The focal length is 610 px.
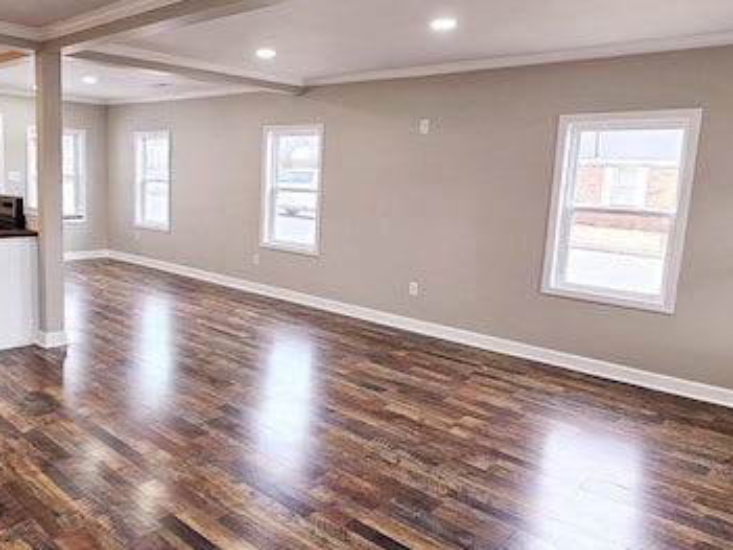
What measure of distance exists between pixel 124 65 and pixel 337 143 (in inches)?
90.5

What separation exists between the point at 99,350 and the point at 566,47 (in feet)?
13.8

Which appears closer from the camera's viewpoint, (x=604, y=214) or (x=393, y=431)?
(x=393, y=431)

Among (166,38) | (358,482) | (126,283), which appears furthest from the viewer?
(126,283)

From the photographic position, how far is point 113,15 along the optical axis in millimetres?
3600

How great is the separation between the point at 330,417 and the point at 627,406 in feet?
6.63

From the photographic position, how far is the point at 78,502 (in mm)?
2515

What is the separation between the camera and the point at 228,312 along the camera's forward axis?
6137mm

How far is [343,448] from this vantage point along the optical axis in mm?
3311

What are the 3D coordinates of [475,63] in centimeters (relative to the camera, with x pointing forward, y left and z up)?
(527, -88, 177)

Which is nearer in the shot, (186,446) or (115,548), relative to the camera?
(115,548)

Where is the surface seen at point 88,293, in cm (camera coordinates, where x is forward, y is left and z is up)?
(649, 311, -21)

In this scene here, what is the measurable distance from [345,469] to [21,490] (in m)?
1.51

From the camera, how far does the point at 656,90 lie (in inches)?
181

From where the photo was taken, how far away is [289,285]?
695cm

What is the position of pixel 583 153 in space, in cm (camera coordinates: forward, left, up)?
(505, -165, 95)

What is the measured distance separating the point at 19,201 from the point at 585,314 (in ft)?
14.9

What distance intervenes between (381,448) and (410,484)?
372 mm

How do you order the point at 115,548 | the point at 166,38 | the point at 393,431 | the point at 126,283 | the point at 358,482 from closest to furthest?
the point at 115,548
the point at 358,482
the point at 393,431
the point at 166,38
the point at 126,283

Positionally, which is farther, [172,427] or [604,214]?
[604,214]

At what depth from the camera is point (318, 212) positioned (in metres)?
6.60

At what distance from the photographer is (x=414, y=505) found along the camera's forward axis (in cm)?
283

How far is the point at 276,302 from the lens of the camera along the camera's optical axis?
22.4 feet
